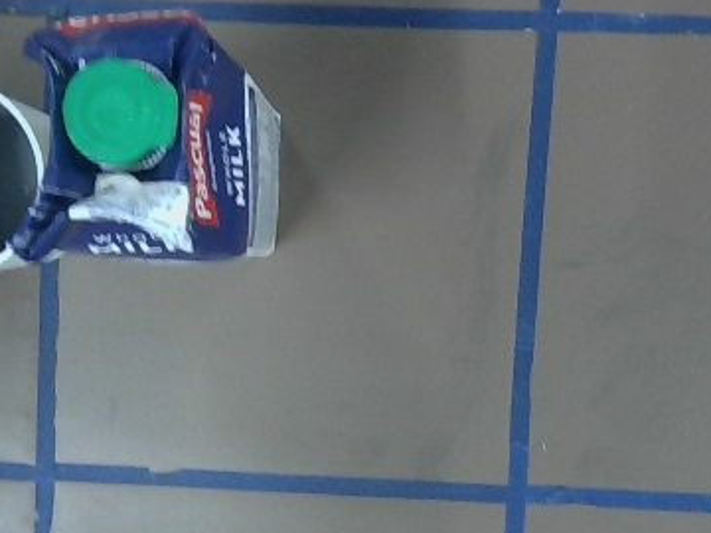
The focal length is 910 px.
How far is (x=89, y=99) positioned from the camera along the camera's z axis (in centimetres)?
26.9

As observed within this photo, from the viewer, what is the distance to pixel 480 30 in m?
0.458

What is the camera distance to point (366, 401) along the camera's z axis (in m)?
0.466

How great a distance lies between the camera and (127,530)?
1.537ft

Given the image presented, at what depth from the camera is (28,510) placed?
467 mm

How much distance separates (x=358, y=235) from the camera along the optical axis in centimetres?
46.2

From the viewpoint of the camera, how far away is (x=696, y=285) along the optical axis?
1.524 ft

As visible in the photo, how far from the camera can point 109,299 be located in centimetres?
46.3

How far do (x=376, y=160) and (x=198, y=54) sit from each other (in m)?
0.186

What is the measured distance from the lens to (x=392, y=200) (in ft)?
1.515

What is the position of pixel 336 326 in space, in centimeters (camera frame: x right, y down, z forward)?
(-1.0, 3.1, 46.4)

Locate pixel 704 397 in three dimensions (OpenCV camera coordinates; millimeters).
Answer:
(177, 67, 467)

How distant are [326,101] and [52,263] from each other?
16.2cm

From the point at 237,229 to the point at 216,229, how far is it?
0.064ft

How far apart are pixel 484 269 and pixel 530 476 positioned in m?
0.110

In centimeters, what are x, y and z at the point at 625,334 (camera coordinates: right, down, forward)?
(13.6, 3.5, 46.5)

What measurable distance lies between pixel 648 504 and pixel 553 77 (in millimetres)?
222

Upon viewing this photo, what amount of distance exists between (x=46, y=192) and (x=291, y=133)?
20.3 centimetres
